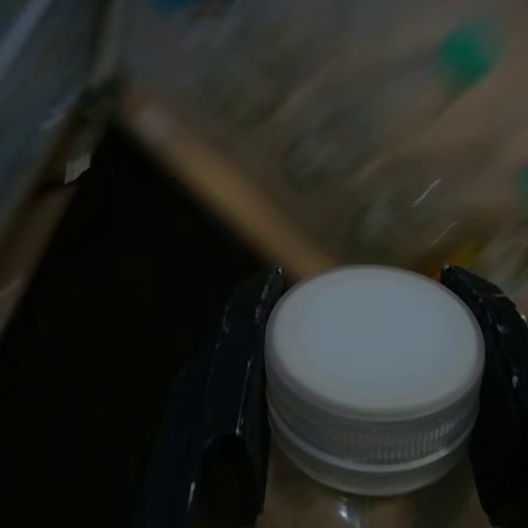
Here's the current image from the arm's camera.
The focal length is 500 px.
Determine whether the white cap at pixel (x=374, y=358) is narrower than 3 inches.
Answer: yep
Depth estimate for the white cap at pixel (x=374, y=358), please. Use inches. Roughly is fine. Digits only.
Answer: 3
